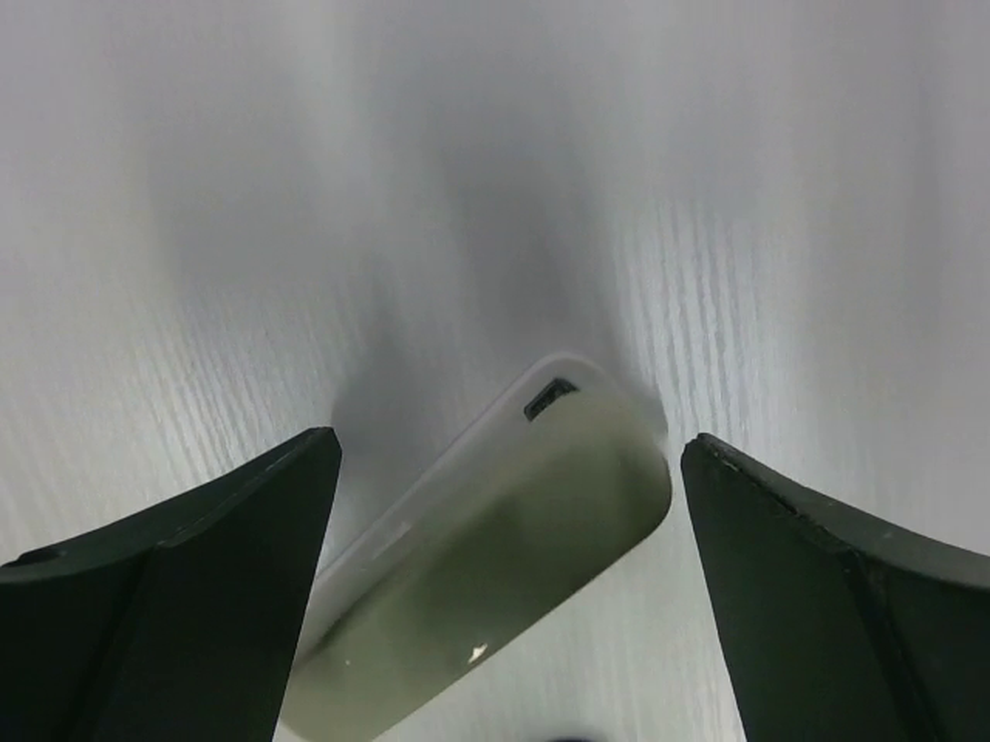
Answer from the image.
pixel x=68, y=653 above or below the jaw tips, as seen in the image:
below
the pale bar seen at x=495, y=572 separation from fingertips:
3.9 centimetres
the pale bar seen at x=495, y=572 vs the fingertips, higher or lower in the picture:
lower
